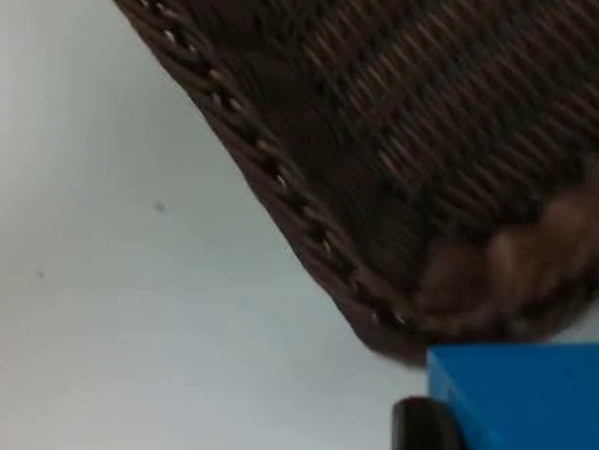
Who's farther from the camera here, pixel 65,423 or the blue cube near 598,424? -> Pixel 65,423, I'd say.
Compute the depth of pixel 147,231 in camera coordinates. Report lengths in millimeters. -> I'd estimate 292 mm.
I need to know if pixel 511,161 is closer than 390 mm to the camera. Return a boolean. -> true
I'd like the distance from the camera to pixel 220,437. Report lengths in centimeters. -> 27.6 cm or so.
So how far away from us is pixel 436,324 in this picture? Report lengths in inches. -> 8.4 in, roughly.
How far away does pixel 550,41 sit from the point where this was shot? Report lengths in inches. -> It's about 10.8 in away.
